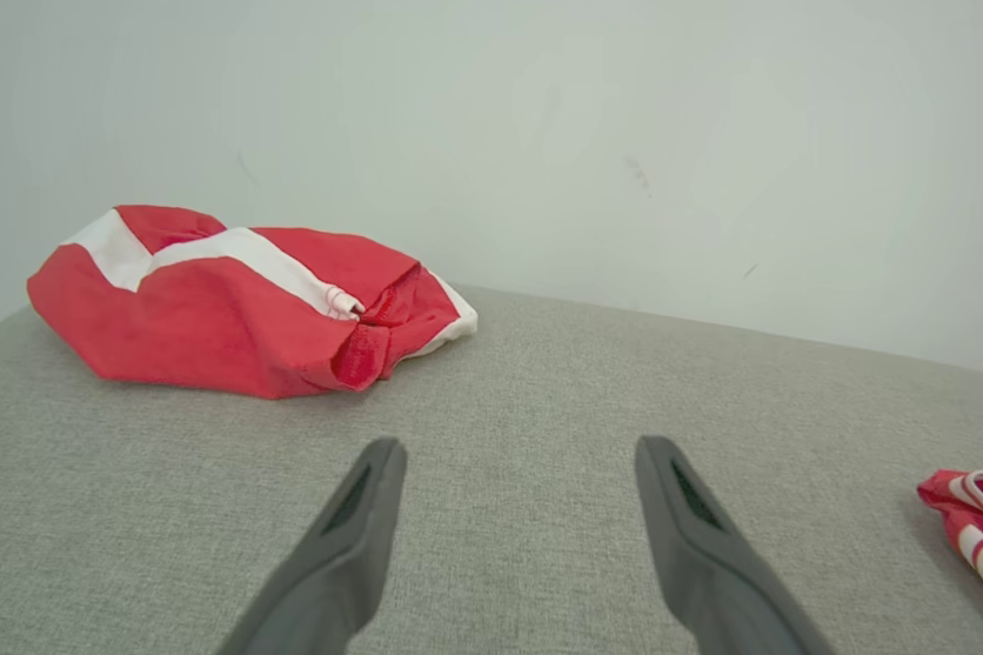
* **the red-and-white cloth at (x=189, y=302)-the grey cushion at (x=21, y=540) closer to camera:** The grey cushion
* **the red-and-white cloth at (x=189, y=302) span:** 24.8 cm
